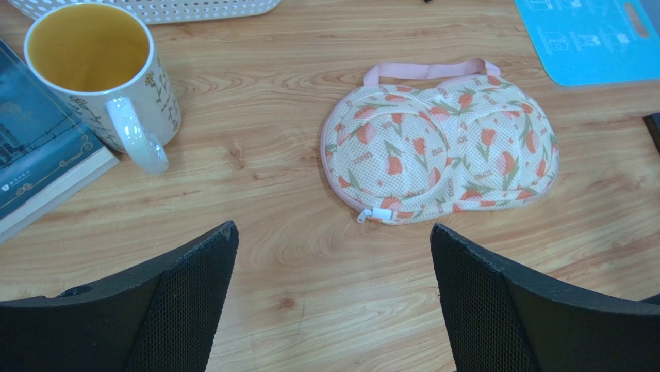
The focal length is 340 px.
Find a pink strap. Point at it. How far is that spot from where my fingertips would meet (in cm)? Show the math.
Where the fingertips would meet: at (333, 232), depth ≈ 14.9 cm
Pink strap: at (385, 70), depth ≈ 45.8 cm
Forward = object depth − fingertip depth = 45.8 − 14.9 = 30.9 cm
Right of the fingertips ≈ 7.1 cm
Down from the fingertips ≈ -18.1 cm
Total distance = √(forward² + right² + down²) = √(30.9² + 7.1² + (-18.1)²) = 36.5 cm
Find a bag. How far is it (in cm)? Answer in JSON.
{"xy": [443, 150], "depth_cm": 40.5}
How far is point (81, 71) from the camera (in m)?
0.301
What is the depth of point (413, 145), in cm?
38.6
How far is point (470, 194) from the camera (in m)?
0.412
